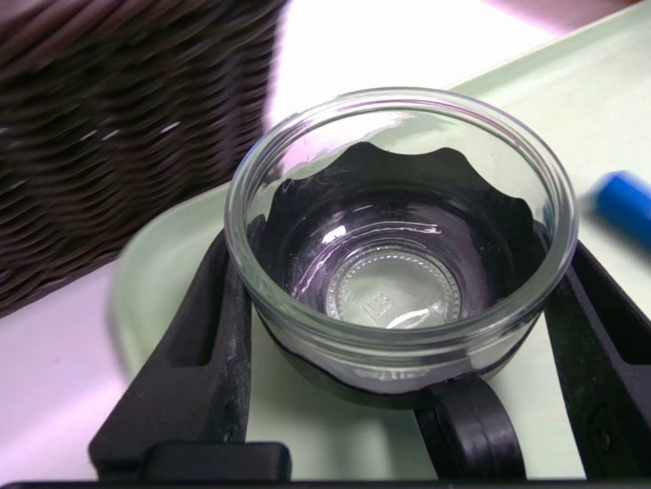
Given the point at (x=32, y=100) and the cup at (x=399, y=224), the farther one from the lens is the cup at (x=399, y=224).
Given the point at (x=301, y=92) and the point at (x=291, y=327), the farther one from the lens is the point at (x=301, y=92).
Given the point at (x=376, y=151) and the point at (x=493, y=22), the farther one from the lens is the point at (x=493, y=22).
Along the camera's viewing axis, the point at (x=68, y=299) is 17 centimeters out.
